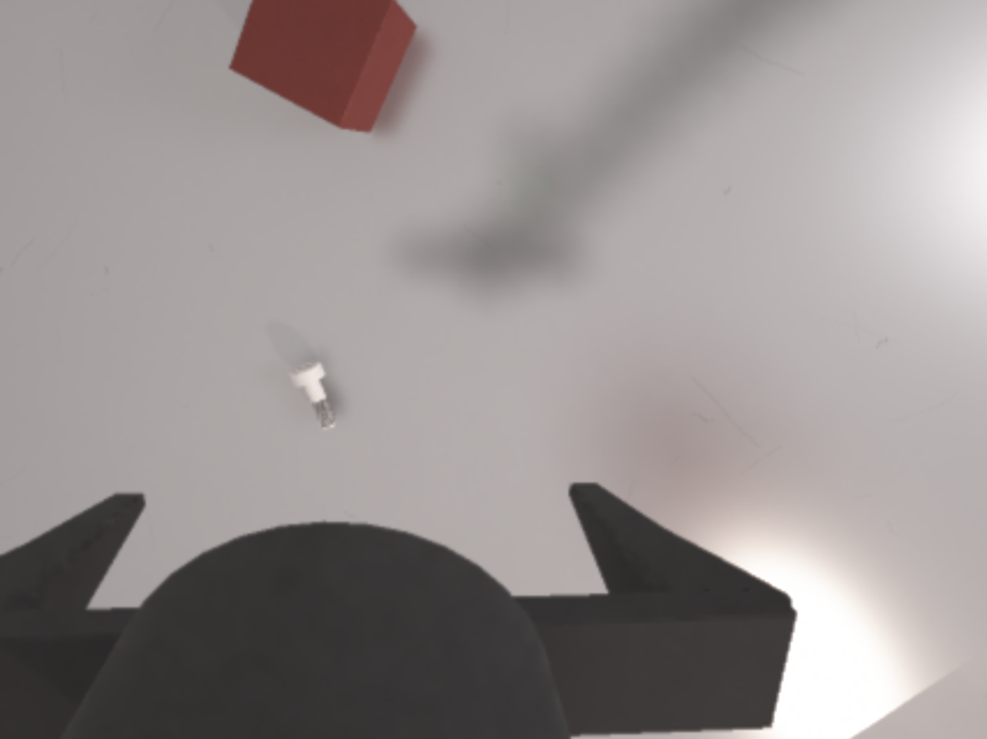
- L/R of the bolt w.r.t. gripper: left
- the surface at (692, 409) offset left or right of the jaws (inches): right by 5
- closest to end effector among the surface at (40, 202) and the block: block
